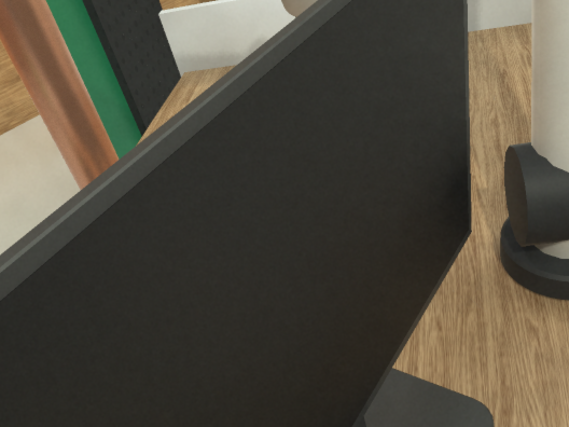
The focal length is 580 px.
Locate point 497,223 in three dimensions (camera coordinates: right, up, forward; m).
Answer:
(0.262, -0.013, 0.716)

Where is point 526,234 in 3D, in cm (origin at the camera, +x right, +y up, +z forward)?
(23.7, -2.1, 57.2)

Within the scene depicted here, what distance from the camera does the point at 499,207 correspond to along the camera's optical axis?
738 mm

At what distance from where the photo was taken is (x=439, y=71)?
44.5 centimetres

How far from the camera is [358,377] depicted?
17.29 inches

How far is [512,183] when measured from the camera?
2.001 feet

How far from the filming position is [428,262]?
20.27 inches

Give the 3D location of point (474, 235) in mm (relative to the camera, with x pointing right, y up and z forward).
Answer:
(232, -28, 709)

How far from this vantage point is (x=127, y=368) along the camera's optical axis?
237 mm

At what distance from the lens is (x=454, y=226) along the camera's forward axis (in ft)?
1.816

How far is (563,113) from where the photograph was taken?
0.526 m

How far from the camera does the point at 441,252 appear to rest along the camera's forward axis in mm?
538
